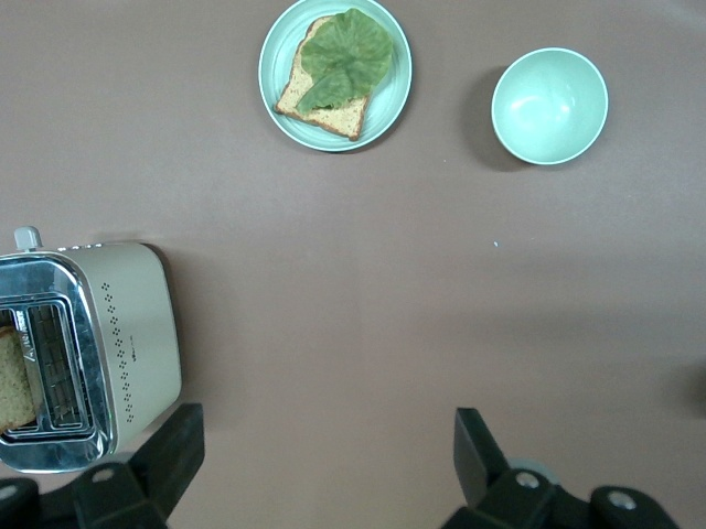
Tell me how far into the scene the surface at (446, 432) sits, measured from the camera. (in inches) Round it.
The depth is 25in.

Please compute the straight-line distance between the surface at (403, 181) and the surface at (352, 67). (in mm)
I get 158mm.

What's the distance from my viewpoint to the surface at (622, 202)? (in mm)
Somewhere near 564mm.

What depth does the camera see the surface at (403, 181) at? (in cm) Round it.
The depth is 58cm.

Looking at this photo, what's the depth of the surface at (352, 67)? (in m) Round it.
I'd say 0.54m.

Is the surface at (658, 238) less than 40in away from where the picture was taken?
Yes.

